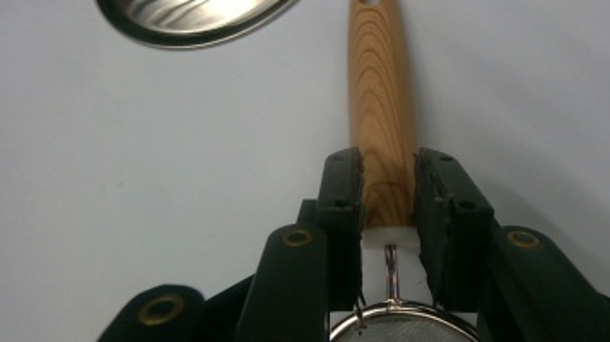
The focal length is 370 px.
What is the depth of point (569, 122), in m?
0.136
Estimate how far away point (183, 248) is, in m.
0.152
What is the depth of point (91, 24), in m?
0.200
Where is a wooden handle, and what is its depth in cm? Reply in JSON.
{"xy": [380, 98], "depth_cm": 11.9}
